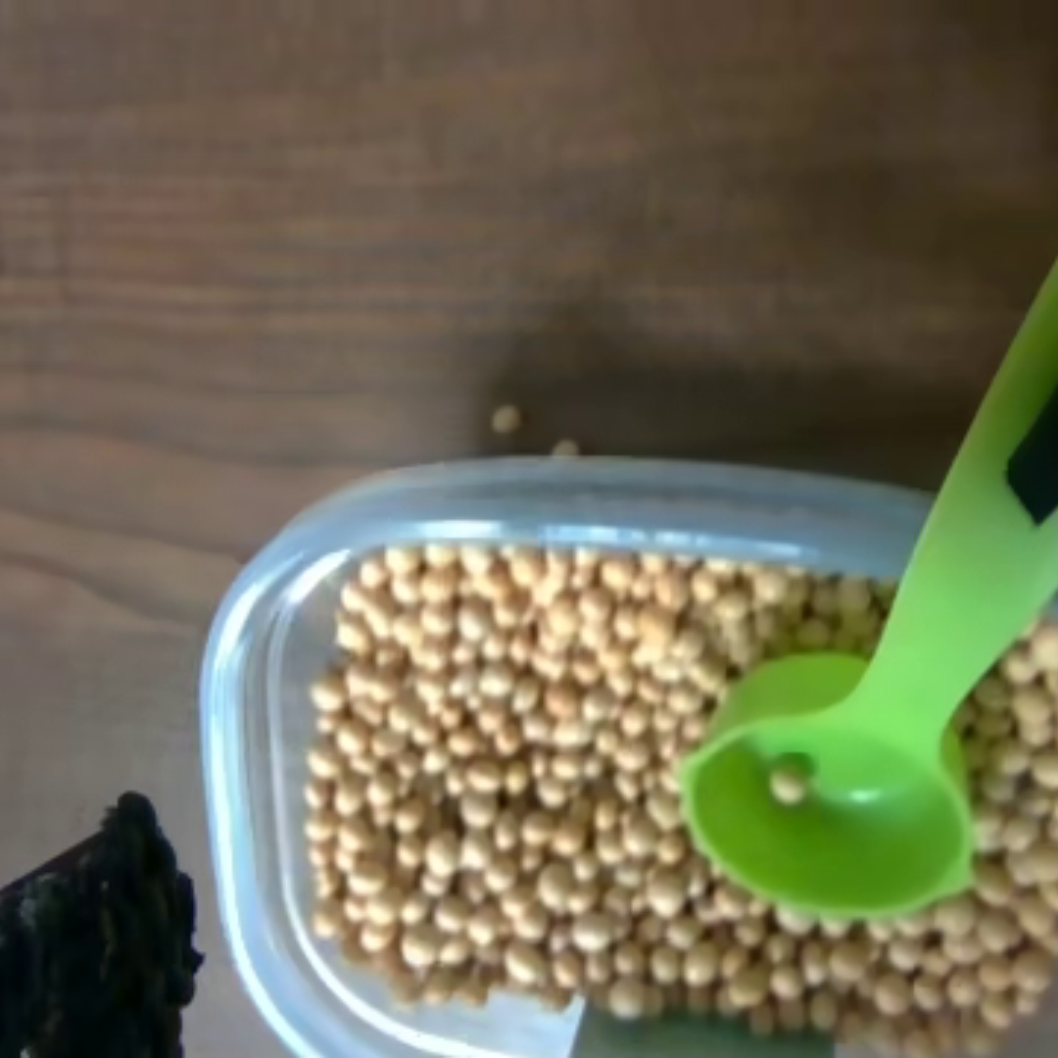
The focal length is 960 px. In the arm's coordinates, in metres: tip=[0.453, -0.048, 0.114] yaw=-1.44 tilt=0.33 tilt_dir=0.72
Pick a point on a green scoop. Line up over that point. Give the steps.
Green scoop: pixel (1018, 559)
Going straight down, the gripper lands at: (707, 650)
Offset right in the image ~ 0.046 m
Offset up in the image ~ 0.024 m
Image right, in the arm's axes = (cos(yaw), sin(yaw)) = (cos(-1.44), sin(-1.44)) = (0.130, -0.991)
Image up, in the arm's axes = (-sin(yaw), cos(yaw)) = (0.991, 0.130)
Move = offset right * image right + offset up * image up = 0.046 * (0.130, -0.991) + 0.024 * (0.991, 0.130) = (0.030, -0.042) m
Target = tip + move = (0.453, -0.048) + (0.030, -0.042) = (0.483, -0.090) m
Distance to move = sqrt(0.030**2 + (-0.042)**2) = 0.052 m
Lined up to begin with (within 0.02 m)? 0.052 >= 0.02, so no
